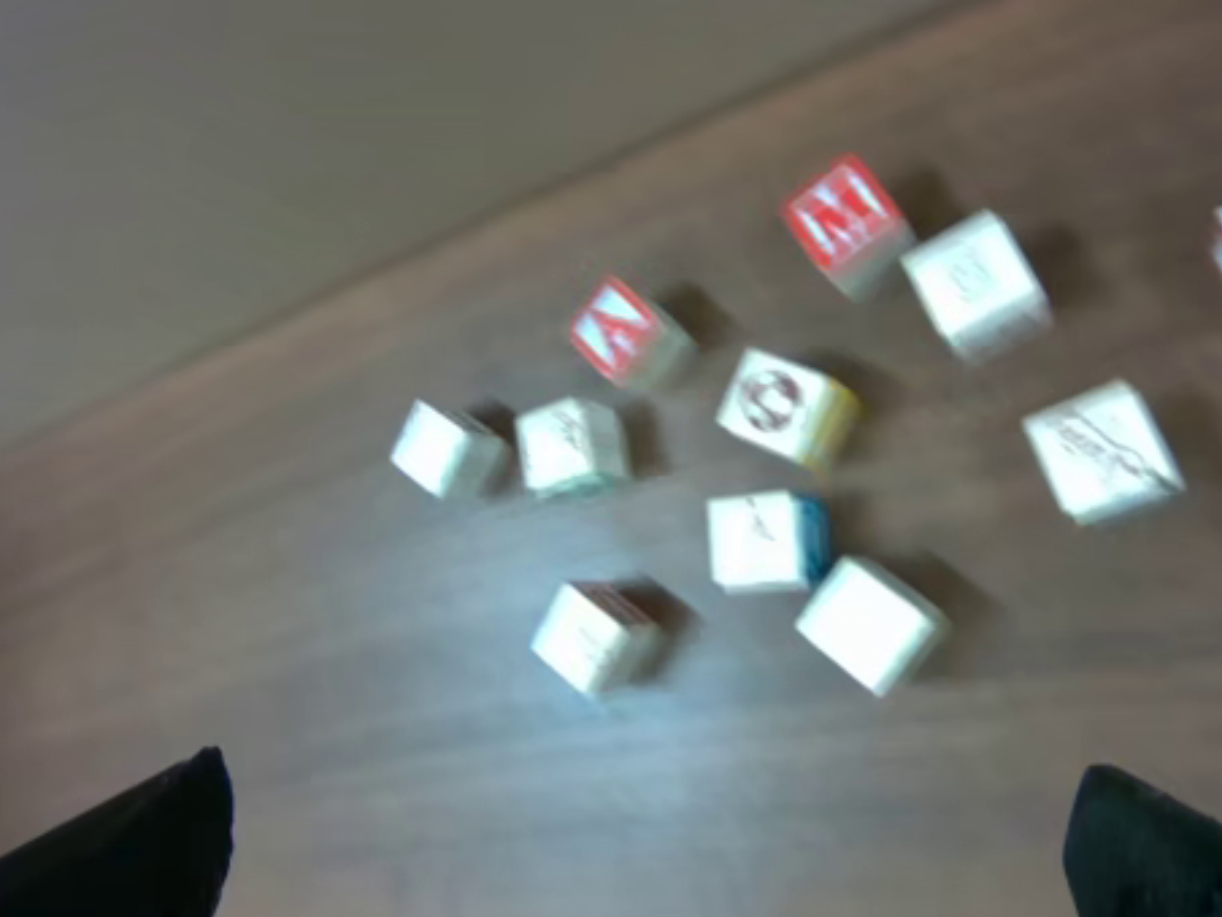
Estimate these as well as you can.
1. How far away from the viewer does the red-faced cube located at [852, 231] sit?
28.9cm
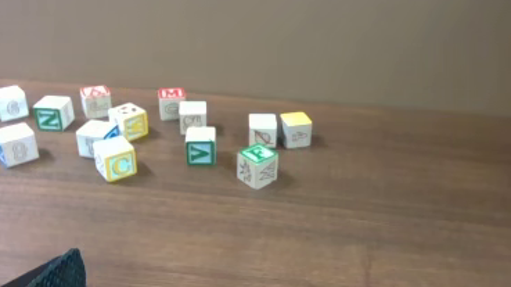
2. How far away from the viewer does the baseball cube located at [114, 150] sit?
42.9cm
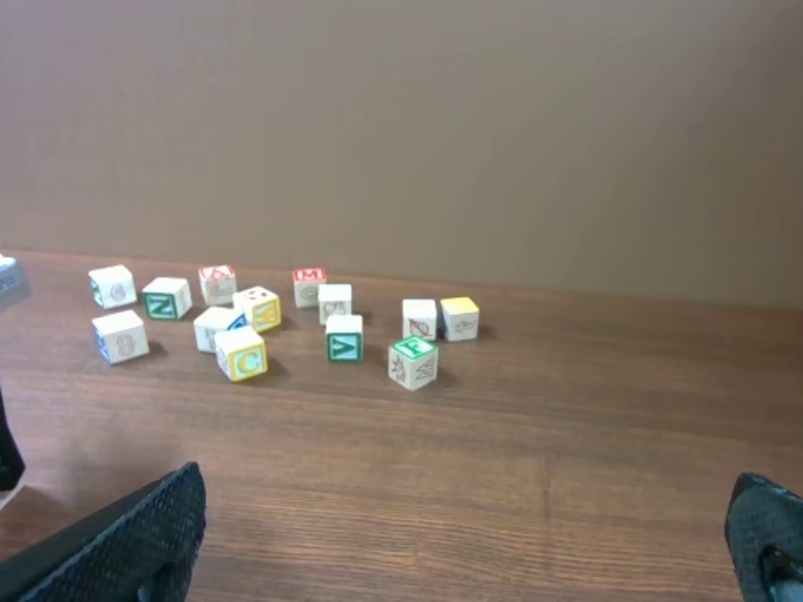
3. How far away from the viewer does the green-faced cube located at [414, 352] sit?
43.4cm
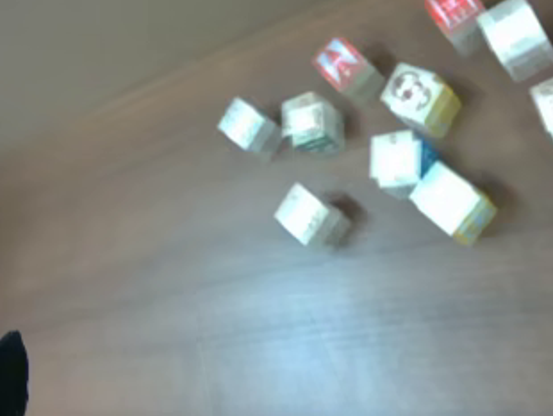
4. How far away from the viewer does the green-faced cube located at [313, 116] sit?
42.6cm
